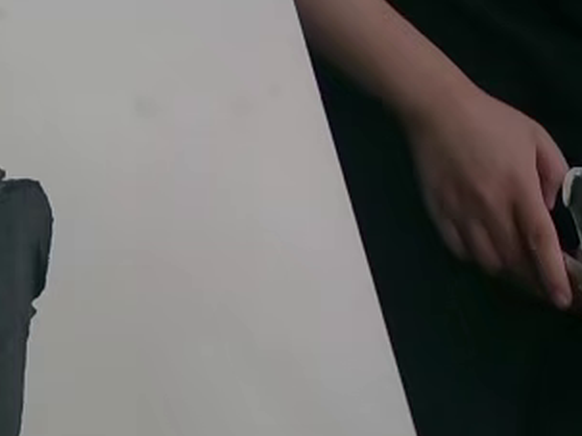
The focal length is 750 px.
Prompt: Distance of the point at column 509, row 221 from the lens (cm)? Return JSON.
Response: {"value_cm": 54.1}

Prompt: How far into the scene is the point at column 16, row 235, counting from the camera (cm)? Return JSON.
Response: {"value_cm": 8.7}

Prompt: Determine whether the point at column 433, row 208 is located at a distance greater than 20 centimetres from the camera. Return JSON.
Response: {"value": true}

Prompt: How far away from the viewer does the point at column 43, row 271 sit (cm)? Return JSON.
Response: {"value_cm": 10.0}

Prompt: What's the range from the camera to the point at column 538, row 239 (cm)? Return JSON.
Response: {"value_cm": 53.3}

Prompt: How much distance separates the camera from the point at column 540, row 244 (cm)? Return JSON.
Response: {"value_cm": 53.3}

Prompt: how far the point at column 509, row 221 from the point at column 16, row 235
(Unit: cm) Return JSON.
Response: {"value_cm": 49.1}

